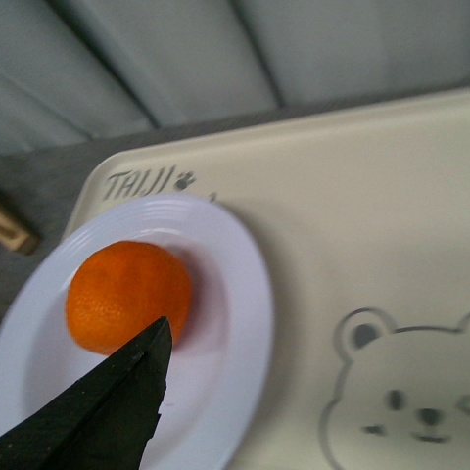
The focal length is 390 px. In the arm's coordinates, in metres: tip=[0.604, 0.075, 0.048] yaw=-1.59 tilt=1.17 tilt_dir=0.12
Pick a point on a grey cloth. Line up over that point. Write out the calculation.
Grey cloth: pixel (41, 181)
Spot straight below the gripper: (384, 430)
Error right in the picture: about -0.340 m
Error up in the picture: about 0.258 m
Picture right, in the arm's axes = (cos(yaw), sin(yaw)) = (cos(-1.59), sin(-1.59)) = (-0.019, -1.000)
Picture up, in the arm's axes = (-sin(yaw), cos(yaw)) = (1.000, -0.019)
Move = error right * picture right + error up * picture up = -0.340 * (-0.019, -1.000) + 0.258 * (1.000, -0.019) = (0.264, 0.335) m
Goal = tip + move = (0.604, 0.075) + (0.264, 0.335) = (0.868, 0.410) m
Length of the move = sqrt(0.264^2 + 0.335^2) = 0.427 m
Already lined up (within 0.02 m)? 0.427 >= 0.02, so no
